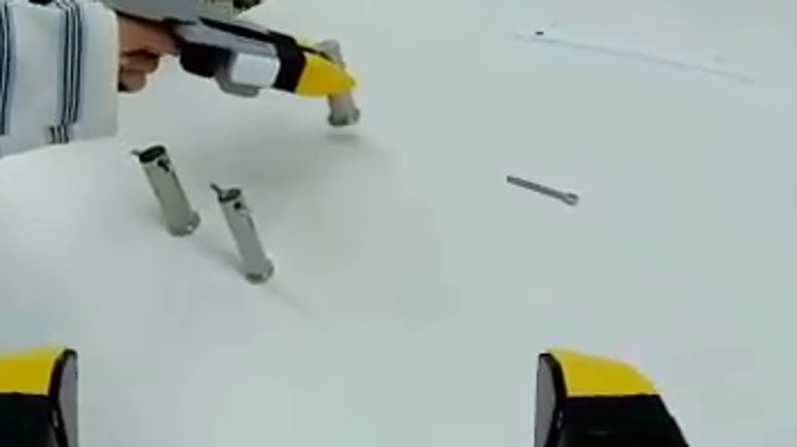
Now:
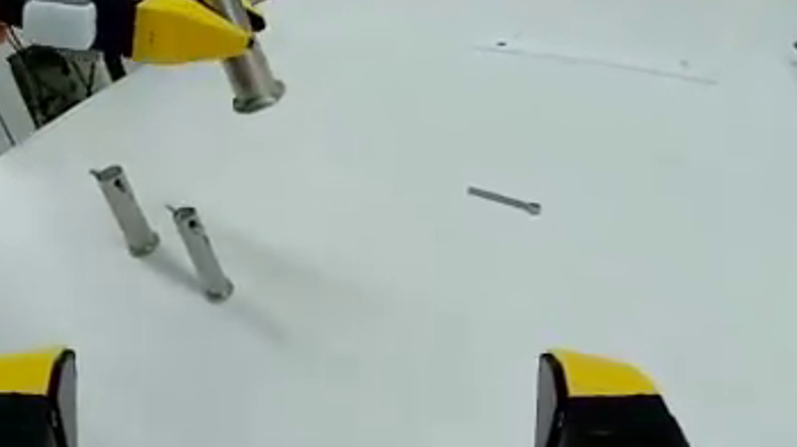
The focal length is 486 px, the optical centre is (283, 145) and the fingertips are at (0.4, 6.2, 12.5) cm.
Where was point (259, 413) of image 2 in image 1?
[293, 394]
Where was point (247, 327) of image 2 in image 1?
[284, 308]
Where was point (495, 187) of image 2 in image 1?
[534, 176]
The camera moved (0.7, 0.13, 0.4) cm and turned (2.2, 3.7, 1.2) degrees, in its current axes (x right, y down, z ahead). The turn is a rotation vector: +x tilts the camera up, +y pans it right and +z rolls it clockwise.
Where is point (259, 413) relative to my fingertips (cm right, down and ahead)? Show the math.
Match in image 1: (293, 394)
Lens distortion: too large to triangulate
Estimated depth ≈ 20.6 cm
Right of the camera ≈ -1.2 cm
Down from the camera ≈ 12.8 cm
Offset = (right, down, depth) − fingertips = (-1.2, 12.8, 20.6) − (0.4, 6.2, 12.5) = (-1.6, 6.6, 8.1) cm
If I closed now, would that point be between the fingertips? no
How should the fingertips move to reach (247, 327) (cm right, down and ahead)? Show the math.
Match in image 1: (284, 308)
Lens distortion: too large to triangulate
Estimated depth ≈ 25.6 cm
Right of the camera ≈ -2.0 cm
Down from the camera ≈ 10.1 cm
Offset = (right, down, depth) − fingertips = (-2.0, 10.1, 25.6) − (0.4, 6.2, 12.5) = (-2.4, 3.9, 13.1) cm
If I closed now, would that point be between the fingertips? no
